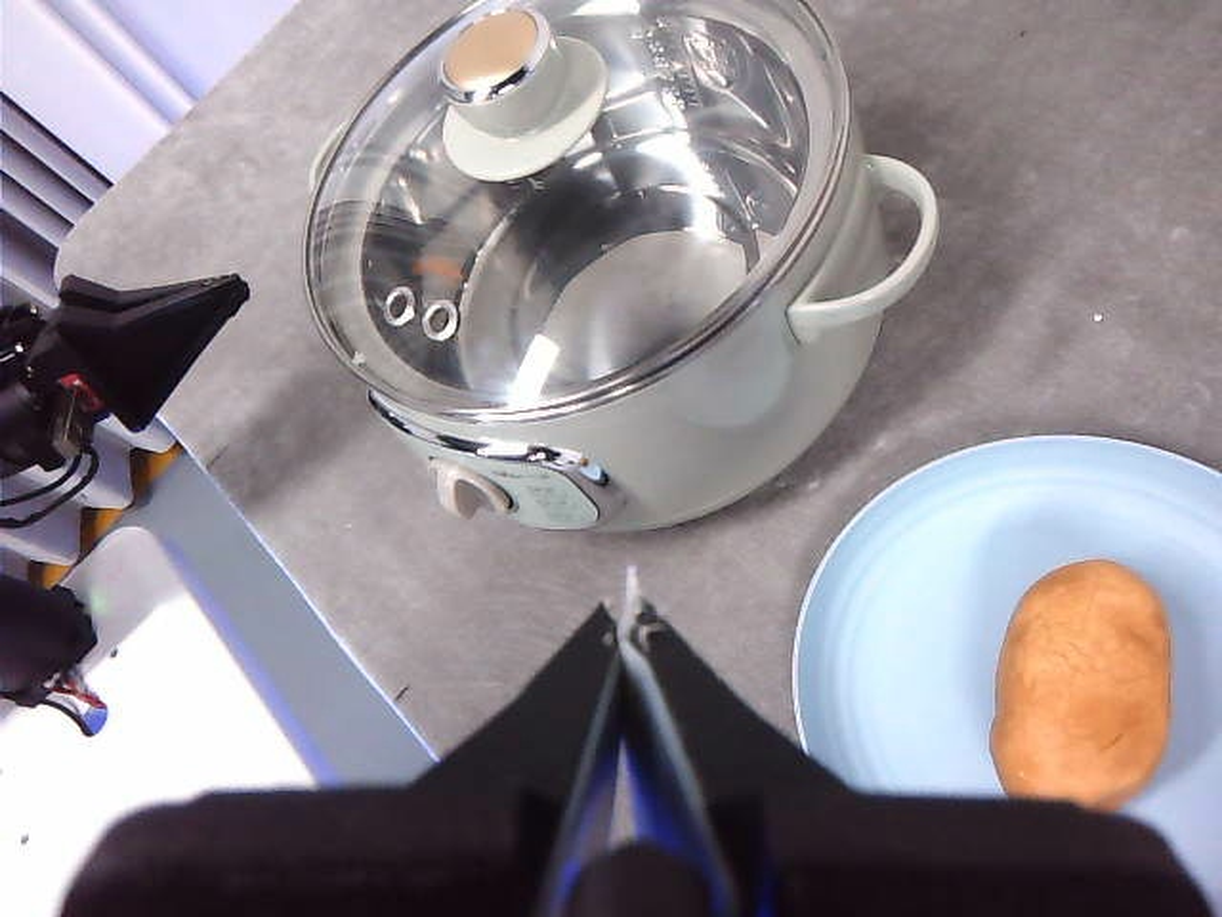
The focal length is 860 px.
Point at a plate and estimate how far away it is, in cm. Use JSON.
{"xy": [919, 574], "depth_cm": 36.2}
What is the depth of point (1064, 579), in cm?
30.5
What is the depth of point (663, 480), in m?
0.353
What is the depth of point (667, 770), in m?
0.090
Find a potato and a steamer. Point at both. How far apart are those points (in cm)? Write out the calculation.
Potato: at (1081, 684), depth ≈ 28.1 cm
Steamer: at (764, 383), depth ≈ 33.2 cm
Offset across the image ≈ 13.9 cm
Depth offset = 33.2 − 28.1 = 5.1 cm
Distance = √(offset across the image² + depth offset²) = √(13.9² + 5.1²) = 14.8 cm
